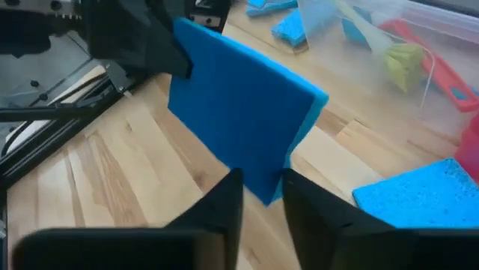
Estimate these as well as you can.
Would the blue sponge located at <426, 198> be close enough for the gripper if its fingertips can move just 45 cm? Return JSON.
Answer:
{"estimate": true}
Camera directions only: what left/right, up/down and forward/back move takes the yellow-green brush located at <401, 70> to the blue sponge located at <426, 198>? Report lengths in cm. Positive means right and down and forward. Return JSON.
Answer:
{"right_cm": 0.7, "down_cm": 12.8, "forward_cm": -2.5}
